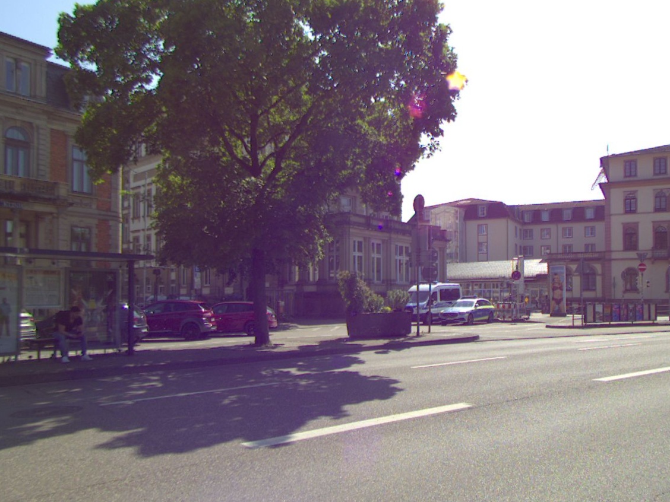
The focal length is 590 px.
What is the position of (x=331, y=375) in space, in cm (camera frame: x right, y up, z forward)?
(-6, -217, 1058)

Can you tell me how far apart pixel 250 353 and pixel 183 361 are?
1.93 metres

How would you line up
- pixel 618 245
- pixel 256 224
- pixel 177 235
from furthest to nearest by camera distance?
pixel 618 245, pixel 177 235, pixel 256 224

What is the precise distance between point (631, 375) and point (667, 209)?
5741 cm

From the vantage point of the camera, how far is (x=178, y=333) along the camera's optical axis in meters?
22.8

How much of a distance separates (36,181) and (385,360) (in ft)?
72.9

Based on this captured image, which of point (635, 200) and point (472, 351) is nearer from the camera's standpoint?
point (472, 351)

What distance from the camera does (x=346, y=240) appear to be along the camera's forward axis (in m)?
40.8

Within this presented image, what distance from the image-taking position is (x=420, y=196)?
61.4ft

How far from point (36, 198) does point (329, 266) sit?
25208 mm

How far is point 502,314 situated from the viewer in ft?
119

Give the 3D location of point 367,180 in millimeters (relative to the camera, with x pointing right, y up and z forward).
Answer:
(1107, 2249, 19710)

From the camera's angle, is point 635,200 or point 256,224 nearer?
point 256,224

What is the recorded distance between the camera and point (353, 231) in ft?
135

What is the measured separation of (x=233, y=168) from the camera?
1623 cm

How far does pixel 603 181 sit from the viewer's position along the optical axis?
61595 millimetres

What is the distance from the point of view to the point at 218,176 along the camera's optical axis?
626 inches

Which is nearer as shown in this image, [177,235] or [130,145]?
[130,145]

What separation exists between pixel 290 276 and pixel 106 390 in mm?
36450

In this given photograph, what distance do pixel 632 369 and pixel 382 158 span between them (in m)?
7.54

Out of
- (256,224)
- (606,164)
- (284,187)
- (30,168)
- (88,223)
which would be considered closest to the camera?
(256,224)

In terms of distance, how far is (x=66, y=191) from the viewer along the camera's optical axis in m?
31.7

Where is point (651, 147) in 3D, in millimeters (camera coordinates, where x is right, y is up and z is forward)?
(32304, 10125, 59468)
